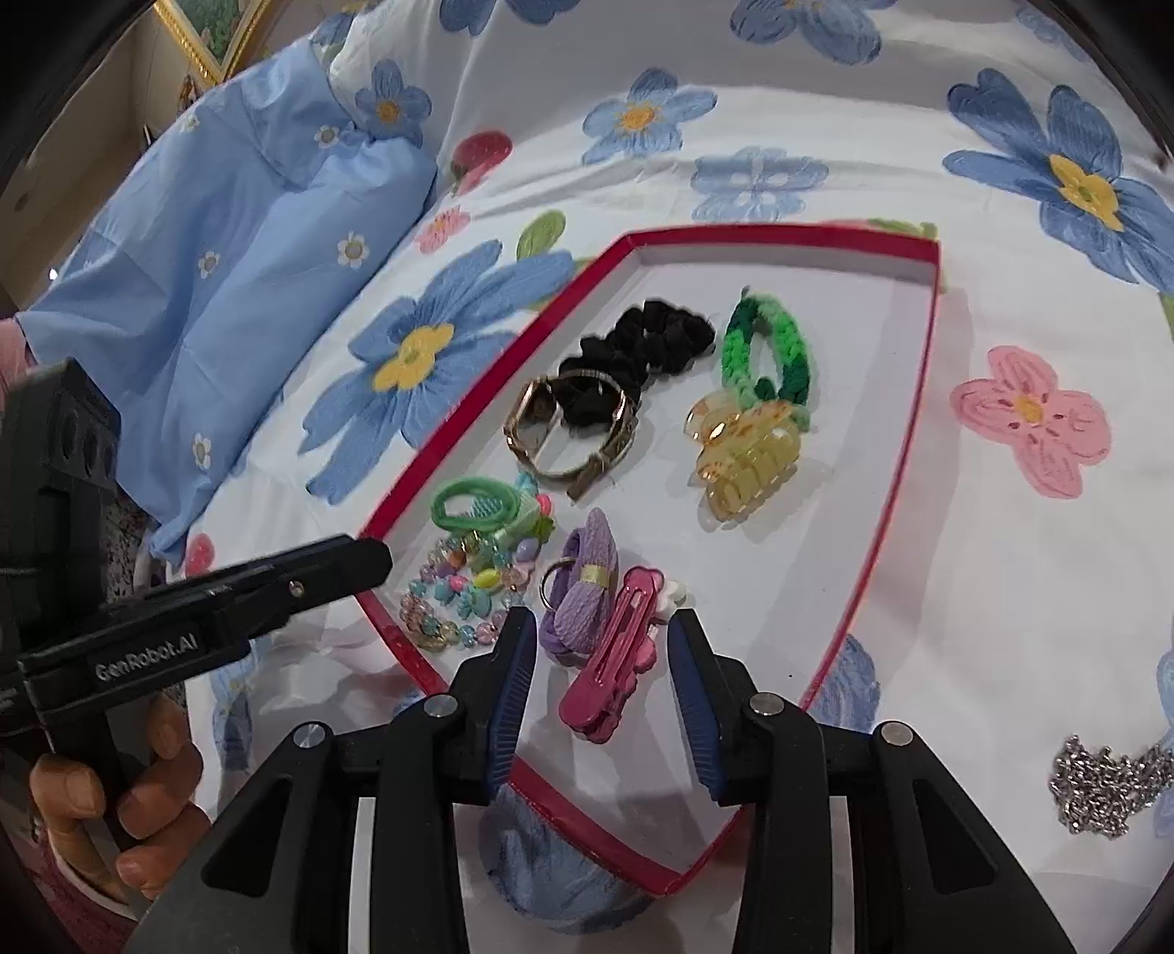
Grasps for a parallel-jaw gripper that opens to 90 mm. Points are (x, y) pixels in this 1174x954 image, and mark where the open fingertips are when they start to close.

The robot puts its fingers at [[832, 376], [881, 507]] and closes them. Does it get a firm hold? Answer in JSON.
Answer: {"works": false, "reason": "misses"}

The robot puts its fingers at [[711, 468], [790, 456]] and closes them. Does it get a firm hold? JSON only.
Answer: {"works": false, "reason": "too_narrow"}

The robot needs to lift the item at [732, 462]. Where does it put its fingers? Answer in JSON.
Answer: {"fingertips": [[658, 484], [842, 441]]}

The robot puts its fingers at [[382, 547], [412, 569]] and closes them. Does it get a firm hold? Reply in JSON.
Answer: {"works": false, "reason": "off_balance"}

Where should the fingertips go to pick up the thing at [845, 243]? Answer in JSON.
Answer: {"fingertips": [[867, 364], [979, 404]]}

